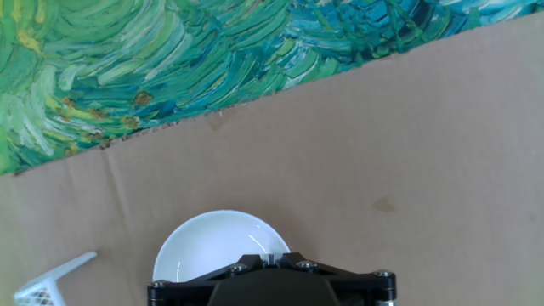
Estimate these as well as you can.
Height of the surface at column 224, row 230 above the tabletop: 1.9 cm
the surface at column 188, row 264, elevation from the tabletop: 1.8 cm
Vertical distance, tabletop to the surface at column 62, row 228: 0.0 cm
